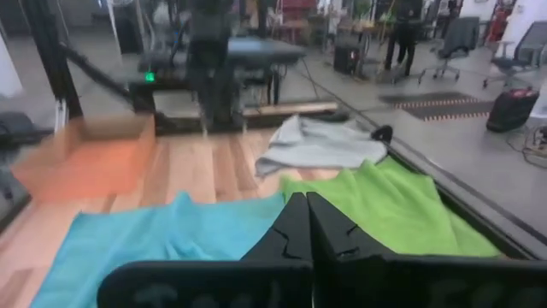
Question: Move the jaws to point at the teal cloth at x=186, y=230: how far each way?
a) right by 0.146 m; up by 0.198 m
b) right by 0.146 m; down by 0.198 m
c) left by 0.146 m; up by 0.198 m
d) left by 0.146 m; down by 0.198 m
Answer: d

Question: What advance is still needed to bring the fingertips level with the green towel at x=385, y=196?
a) 1.312 m
b) 0.354 m
c) 0.682 m
Answer: b

Question: right shift needed to reach the green towel?
a) No
b) Yes
Answer: b

